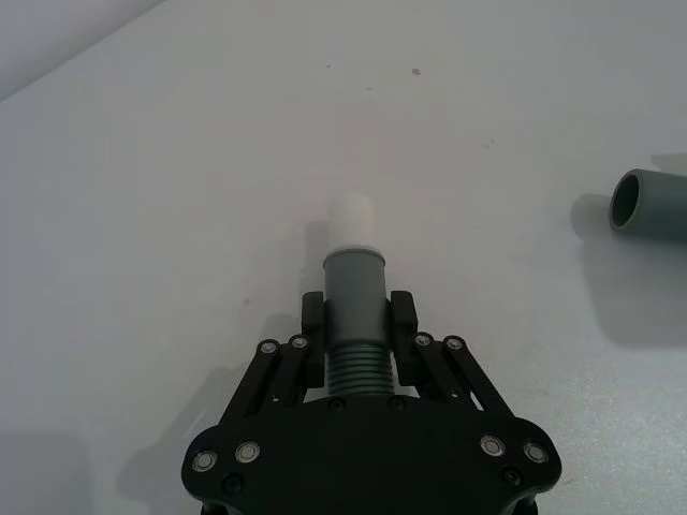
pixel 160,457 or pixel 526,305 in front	pixel 160,457
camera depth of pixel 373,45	0.252 m
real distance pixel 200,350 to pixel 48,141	0.134 m
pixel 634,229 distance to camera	0.187 m
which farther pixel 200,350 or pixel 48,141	pixel 48,141
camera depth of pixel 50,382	0.159 m
